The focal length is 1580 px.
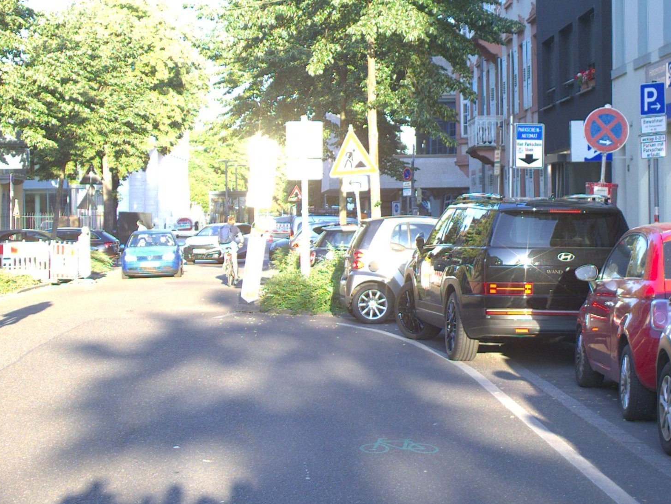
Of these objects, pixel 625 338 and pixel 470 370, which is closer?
pixel 625 338

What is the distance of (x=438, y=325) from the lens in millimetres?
19180

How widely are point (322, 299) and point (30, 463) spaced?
1579 centimetres

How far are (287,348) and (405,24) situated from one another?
30.7ft

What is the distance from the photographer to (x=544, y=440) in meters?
11.1

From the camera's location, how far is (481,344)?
16.4 m

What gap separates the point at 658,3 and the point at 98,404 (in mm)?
20006

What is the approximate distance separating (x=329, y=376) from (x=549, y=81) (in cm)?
2914

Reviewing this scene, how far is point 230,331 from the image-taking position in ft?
69.6

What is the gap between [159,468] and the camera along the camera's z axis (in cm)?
984

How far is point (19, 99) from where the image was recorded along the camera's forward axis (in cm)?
3485

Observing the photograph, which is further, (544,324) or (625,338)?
(544,324)

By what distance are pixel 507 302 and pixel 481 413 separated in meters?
3.32

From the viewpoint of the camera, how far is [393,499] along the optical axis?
28.9 ft

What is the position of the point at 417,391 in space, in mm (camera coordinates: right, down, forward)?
(727, 1231, 14087)

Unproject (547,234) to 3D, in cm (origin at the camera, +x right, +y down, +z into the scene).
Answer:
(210, -17, 1577)

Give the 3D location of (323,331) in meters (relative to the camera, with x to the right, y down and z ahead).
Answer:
(-0.16, 1.05, 21.26)

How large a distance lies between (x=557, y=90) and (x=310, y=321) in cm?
1871

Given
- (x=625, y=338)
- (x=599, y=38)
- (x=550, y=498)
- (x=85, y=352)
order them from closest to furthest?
(x=550, y=498) → (x=625, y=338) → (x=85, y=352) → (x=599, y=38)

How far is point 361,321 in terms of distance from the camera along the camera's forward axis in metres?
23.7

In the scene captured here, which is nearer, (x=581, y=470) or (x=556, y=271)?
(x=581, y=470)

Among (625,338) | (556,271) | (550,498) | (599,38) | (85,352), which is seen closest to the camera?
(550,498)

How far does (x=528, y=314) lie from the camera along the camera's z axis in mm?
15680
